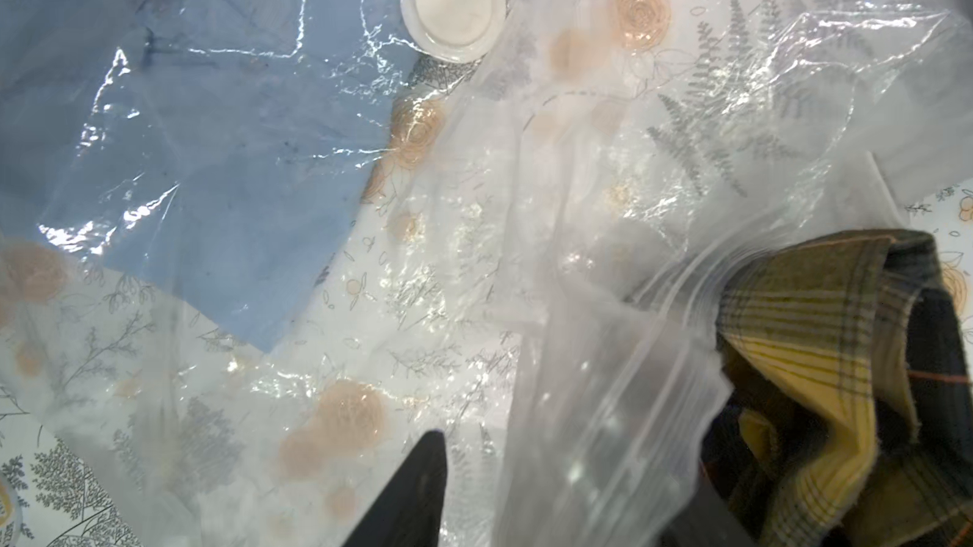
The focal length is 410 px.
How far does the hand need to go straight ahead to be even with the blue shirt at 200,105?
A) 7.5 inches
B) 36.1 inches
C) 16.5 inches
A

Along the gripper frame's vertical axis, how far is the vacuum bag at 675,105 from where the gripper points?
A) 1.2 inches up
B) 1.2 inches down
A

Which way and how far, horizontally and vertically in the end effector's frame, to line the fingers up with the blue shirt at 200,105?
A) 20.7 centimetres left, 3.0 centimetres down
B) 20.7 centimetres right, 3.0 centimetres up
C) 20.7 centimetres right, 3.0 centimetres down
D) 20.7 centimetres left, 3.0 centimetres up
D

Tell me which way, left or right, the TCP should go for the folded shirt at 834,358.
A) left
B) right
B

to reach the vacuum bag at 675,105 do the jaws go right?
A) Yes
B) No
A

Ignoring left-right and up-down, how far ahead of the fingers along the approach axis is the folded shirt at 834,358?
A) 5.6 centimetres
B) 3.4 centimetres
B

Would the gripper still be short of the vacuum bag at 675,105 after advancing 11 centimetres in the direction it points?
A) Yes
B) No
A

